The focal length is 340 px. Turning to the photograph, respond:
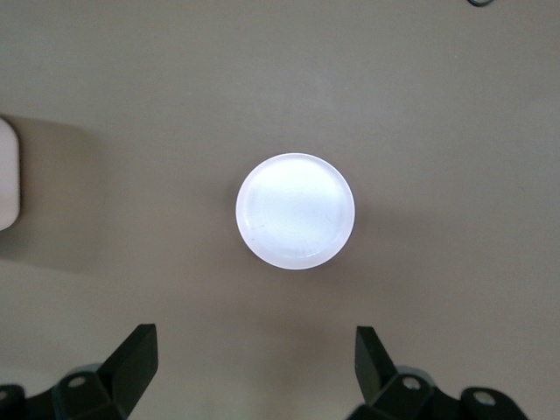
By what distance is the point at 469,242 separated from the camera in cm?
53.3

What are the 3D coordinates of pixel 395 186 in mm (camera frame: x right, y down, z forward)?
(177, -38, 527)

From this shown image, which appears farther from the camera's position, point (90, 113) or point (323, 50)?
point (90, 113)

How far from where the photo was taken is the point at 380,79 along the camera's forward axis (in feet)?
1.64

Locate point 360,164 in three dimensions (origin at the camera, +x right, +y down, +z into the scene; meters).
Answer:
(0.121, -0.072, 0.526)

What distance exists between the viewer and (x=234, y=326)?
59.6cm

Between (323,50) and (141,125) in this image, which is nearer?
(323,50)

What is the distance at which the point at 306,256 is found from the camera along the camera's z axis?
554 mm

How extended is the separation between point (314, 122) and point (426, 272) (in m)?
0.30

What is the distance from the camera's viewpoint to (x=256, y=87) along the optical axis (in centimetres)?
51.8

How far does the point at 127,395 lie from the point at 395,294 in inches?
19.89

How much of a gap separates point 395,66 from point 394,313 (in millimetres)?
391

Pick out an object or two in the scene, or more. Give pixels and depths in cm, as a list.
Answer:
- box [8, 185]: 54.5 cm

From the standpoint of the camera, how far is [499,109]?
0.49 metres

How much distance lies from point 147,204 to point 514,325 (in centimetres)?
64.1

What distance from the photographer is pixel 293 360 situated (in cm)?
59.7

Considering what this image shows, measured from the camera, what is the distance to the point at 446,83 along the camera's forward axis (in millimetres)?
493

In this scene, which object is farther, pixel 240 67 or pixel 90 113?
pixel 90 113
